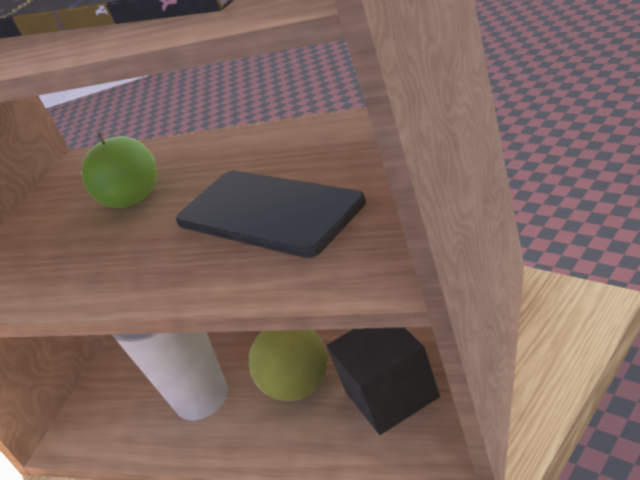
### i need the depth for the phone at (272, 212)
About 54.1cm.

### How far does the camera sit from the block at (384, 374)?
About 56.5cm.

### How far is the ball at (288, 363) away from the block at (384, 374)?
About 8.5cm.

